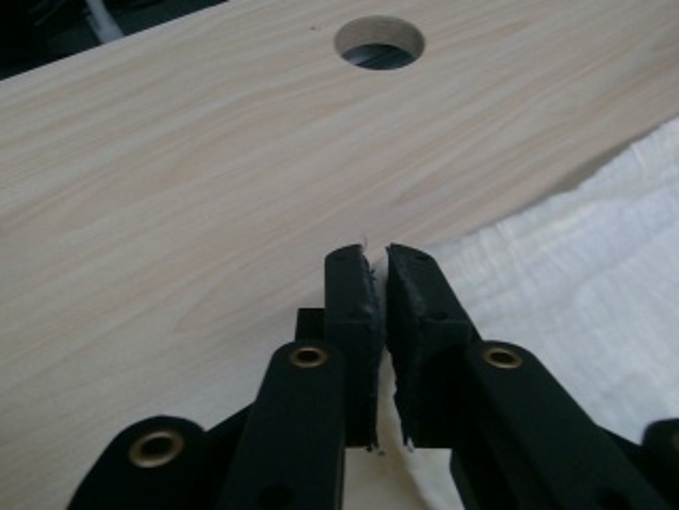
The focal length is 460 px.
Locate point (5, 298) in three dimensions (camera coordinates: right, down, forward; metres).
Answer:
(-0.128, 0.017, 0.174)

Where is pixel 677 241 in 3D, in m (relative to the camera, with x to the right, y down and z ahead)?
(0.135, -0.006, 0.184)

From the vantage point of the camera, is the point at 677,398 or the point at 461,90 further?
the point at 461,90

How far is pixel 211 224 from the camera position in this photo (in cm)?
19.1

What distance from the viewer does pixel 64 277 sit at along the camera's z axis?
179mm

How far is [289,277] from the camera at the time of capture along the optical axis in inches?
6.99

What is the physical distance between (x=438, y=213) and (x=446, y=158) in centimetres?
3.2

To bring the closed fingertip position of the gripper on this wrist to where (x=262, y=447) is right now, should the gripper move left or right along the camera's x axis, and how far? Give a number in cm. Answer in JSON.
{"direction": "left", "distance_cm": 1.8}

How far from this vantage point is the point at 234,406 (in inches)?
6.00

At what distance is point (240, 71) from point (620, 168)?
0.617 ft

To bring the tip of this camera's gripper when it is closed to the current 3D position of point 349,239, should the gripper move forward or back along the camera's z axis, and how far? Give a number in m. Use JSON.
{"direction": "forward", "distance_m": 0.073}

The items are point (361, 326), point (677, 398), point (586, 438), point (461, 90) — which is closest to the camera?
point (586, 438)

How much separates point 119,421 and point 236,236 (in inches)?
3.10

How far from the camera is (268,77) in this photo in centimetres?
23.9

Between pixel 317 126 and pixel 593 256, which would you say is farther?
pixel 317 126

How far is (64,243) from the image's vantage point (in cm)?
18.7

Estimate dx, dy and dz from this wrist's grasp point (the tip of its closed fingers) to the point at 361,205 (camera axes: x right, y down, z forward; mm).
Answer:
(1, -29, 82)

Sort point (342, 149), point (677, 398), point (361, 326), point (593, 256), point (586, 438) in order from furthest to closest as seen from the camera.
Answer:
point (342, 149), point (593, 256), point (677, 398), point (361, 326), point (586, 438)

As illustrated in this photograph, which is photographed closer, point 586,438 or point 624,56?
point 586,438

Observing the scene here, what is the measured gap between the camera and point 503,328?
0.165m

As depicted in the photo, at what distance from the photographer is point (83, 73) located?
242 millimetres

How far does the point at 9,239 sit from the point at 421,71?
8.15 inches

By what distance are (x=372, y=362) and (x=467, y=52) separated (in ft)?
0.721

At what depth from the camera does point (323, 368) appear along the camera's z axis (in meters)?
0.071

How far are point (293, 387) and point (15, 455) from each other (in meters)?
0.133

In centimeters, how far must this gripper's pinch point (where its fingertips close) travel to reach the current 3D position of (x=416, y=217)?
8.5

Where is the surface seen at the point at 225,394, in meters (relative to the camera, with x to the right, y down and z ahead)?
(-0.038, 0.047, 0.155)
